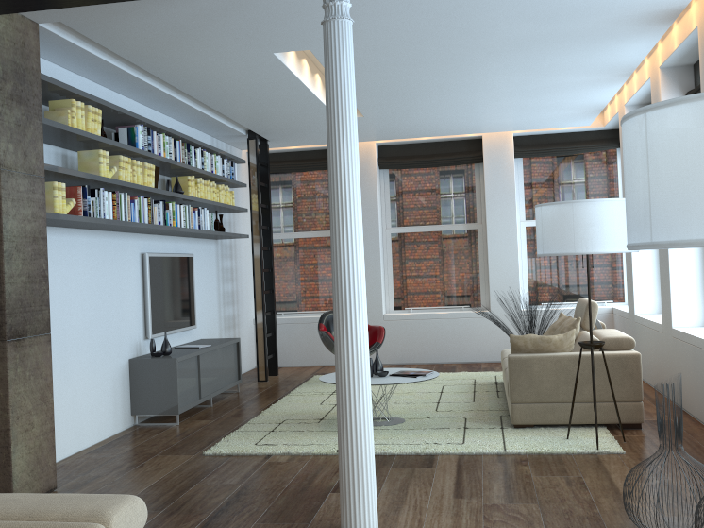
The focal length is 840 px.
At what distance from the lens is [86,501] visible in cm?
242

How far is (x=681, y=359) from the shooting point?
7209mm

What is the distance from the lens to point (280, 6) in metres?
5.23

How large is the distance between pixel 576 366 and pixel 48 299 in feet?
12.9

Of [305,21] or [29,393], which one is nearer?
[29,393]

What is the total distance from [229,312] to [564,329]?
15.1ft

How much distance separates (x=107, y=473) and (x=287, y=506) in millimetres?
1625

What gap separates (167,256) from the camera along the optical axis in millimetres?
8314

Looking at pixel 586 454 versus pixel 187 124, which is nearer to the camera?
pixel 586 454

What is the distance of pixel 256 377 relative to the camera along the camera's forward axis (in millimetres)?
10562

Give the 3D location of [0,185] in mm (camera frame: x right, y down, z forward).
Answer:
(-2055, -458, 4831)

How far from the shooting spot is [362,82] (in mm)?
7539

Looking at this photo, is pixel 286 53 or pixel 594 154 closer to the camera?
pixel 286 53

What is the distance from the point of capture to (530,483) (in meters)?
5.07

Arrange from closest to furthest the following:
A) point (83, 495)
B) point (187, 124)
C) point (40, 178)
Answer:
point (83, 495) < point (40, 178) < point (187, 124)

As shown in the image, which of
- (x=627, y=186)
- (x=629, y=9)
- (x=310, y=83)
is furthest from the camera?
(x=310, y=83)

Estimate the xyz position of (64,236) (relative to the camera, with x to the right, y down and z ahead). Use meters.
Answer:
(-2.21, -0.21, 6.38)

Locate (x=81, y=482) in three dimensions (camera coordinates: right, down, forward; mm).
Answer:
(-1790, 1443, 5504)

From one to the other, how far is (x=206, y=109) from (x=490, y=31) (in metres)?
3.62

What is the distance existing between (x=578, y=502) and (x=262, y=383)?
5.84 meters

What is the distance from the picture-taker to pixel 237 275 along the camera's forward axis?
10.9 meters

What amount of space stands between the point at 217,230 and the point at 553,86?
12.4 ft

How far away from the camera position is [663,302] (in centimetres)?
781
